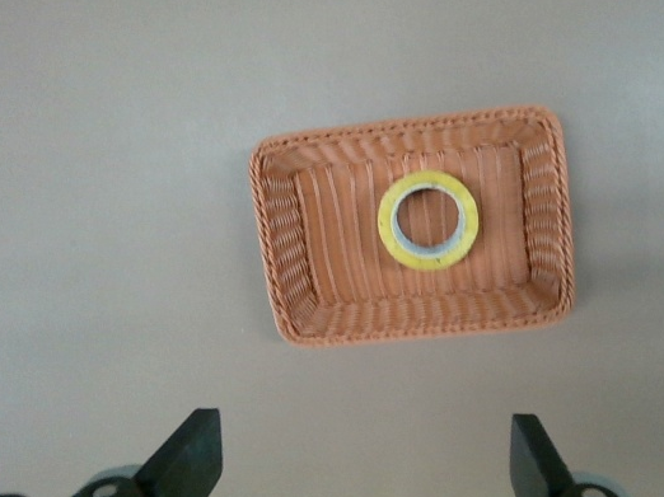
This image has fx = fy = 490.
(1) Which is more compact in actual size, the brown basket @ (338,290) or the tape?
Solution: the tape
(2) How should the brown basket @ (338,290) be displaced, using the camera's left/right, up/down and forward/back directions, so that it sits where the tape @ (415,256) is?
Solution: 0.095 m to the right, 0.044 m up, 0.065 m back
